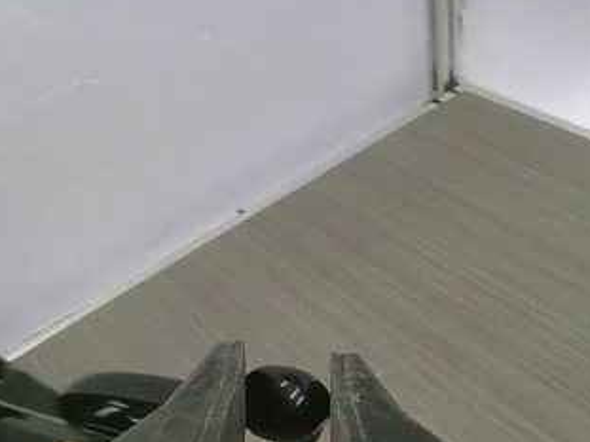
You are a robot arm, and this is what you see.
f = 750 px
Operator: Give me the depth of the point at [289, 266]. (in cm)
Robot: approx. 68.4 cm
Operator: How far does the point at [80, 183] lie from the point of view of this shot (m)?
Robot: approx. 0.707 m
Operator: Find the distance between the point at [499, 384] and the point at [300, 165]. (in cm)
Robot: approx. 40.7 cm
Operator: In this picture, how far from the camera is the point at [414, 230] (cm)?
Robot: approx. 70.0 cm
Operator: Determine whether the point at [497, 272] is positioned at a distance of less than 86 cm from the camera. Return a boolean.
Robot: true
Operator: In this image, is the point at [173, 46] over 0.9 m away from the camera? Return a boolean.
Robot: false
